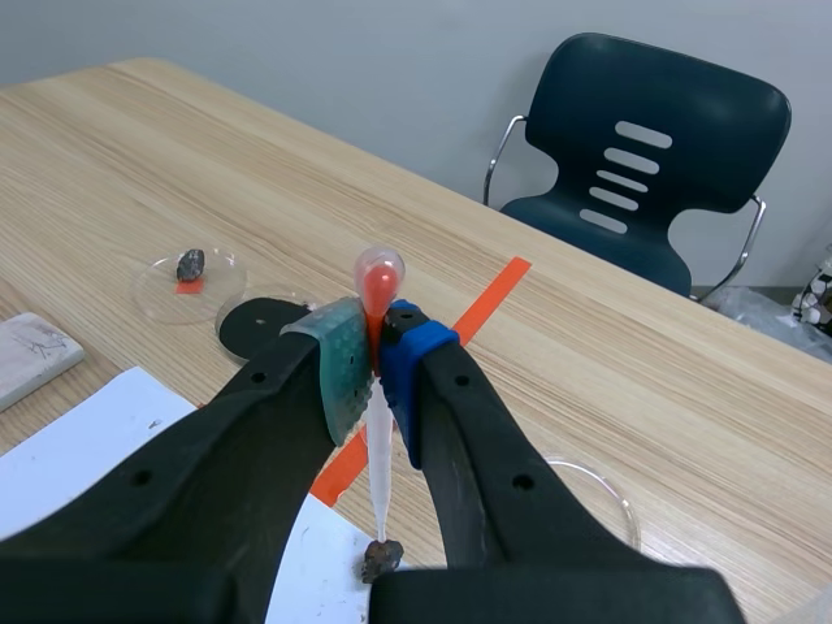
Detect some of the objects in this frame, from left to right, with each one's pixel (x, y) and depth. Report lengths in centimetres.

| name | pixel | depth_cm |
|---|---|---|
| white eraser block | [33, 351] | 35.3 |
| clear petri dish | [155, 290] | 42.9 |
| dark rock | [190, 267] | 43.2 |
| orange tape strip | [195, 286] | 43.8 |
| black disc | [252, 324] | 41.6 |
| clear petri dish | [254, 317] | 42.1 |
| white paper sheet | [317, 580] | 28.9 |
| orange tape strip | [339, 475] | 33.6 |
| dark rock | [380, 558] | 28.5 |
| clear petri dish | [602, 498] | 35.0 |
| dark green chair | [638, 137] | 99.2 |
| clear plastic bag | [745, 306] | 153.1 |

